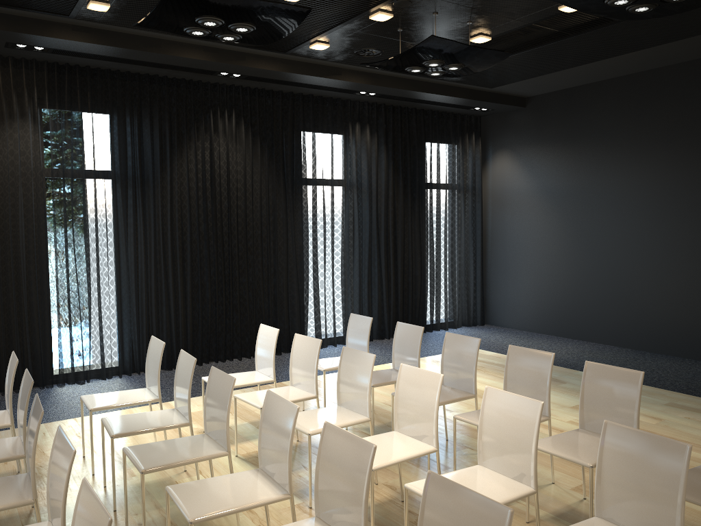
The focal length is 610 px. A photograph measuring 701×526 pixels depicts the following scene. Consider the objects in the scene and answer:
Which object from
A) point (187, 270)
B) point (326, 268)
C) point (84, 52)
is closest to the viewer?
point (84, 52)

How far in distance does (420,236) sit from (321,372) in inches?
121

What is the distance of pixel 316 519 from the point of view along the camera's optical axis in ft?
8.52

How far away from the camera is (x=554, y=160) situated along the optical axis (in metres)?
9.08

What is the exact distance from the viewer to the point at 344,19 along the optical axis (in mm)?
5812

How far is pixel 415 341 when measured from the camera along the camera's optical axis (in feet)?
16.6

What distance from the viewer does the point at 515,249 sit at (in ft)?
32.1

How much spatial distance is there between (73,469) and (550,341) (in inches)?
261

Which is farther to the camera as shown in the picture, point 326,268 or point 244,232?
point 326,268

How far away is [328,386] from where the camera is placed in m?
6.49

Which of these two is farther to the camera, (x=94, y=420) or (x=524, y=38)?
(x=524, y=38)

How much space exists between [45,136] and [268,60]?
100 inches

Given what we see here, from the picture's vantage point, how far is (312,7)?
5.47 metres

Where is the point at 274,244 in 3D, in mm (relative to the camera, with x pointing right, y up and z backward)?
(-986, 245, -7915)

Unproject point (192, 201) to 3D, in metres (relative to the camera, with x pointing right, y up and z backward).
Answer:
(-1.93, 0.75, -7.40)

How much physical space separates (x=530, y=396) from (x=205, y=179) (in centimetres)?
480

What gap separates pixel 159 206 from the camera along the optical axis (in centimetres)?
708

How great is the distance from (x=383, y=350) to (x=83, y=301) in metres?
3.84

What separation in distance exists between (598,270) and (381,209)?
3.19 metres

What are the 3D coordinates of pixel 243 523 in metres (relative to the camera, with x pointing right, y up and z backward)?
(-0.62, -1.51, -3.52)

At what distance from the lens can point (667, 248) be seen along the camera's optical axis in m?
7.74

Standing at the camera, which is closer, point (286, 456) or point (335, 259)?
point (286, 456)

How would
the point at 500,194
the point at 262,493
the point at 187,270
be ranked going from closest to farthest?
the point at 262,493 → the point at 187,270 → the point at 500,194
